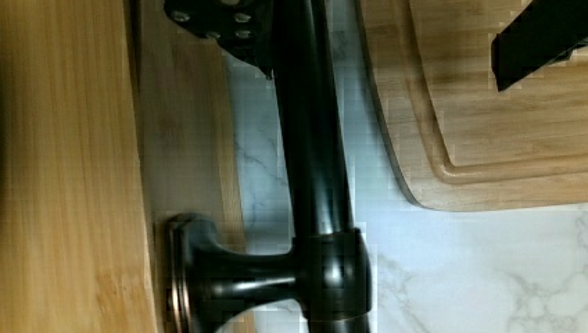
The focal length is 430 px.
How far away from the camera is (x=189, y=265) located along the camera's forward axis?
129 millimetres

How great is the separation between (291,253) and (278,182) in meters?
0.10

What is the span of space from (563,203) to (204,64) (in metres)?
0.19

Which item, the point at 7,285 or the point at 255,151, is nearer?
the point at 7,285

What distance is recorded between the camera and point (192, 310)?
0.13 m

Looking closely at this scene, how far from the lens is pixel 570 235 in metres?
0.23

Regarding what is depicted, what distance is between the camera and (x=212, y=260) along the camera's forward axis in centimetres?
14.0

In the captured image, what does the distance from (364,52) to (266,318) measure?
0.508 ft

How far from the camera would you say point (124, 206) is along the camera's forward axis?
0.11 m

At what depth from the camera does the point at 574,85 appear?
217mm

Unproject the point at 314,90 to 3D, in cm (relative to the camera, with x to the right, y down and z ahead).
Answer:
(0.5, -2.5, 15.0)

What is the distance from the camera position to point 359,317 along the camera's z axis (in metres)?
0.14

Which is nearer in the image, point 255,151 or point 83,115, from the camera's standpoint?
point 83,115

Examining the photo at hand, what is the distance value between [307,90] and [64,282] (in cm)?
9.3

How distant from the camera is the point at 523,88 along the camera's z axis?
218mm

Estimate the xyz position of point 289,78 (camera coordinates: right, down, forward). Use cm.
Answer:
(-0.4, -3.0, 15.1)

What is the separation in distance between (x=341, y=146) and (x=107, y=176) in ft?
0.26

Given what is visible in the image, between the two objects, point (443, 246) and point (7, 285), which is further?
point (443, 246)

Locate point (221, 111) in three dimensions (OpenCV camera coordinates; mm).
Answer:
(-41, -26, 224)

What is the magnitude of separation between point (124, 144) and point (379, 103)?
0.15 m

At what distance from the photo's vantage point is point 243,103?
0.799ft
